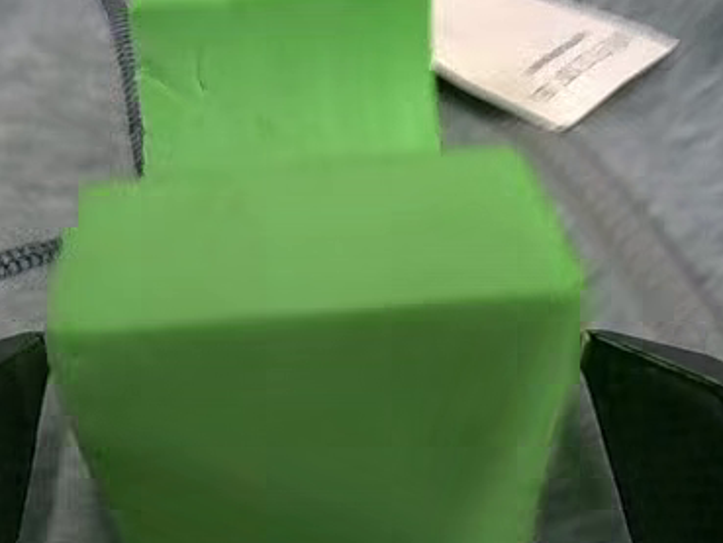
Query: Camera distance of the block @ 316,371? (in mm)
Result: roughly 72 millimetres
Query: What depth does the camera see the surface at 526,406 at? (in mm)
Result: roughly 78 millimetres
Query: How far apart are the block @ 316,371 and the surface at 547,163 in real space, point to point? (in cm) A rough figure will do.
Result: roughly 8 centimetres
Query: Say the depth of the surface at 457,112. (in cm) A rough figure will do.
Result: roughly 15 centimetres
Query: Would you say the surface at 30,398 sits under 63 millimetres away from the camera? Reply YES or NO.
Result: NO
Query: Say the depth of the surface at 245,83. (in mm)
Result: roughly 112 millimetres
